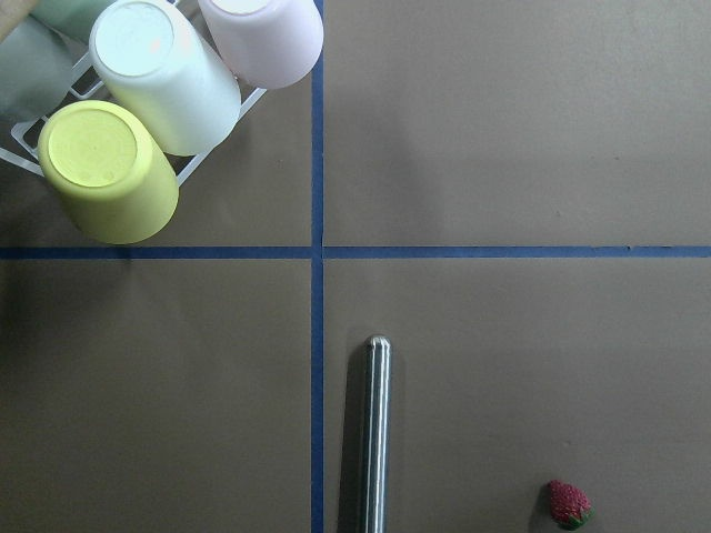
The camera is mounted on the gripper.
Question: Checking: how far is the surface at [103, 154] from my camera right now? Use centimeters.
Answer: 27.3 cm

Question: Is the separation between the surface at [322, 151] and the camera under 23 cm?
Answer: no

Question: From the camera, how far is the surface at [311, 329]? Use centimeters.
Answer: 42.3 cm

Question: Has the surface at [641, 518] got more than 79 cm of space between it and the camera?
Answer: no

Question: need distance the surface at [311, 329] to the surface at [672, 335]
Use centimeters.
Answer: 30.2 cm

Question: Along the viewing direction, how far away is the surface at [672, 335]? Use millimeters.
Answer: 432 mm

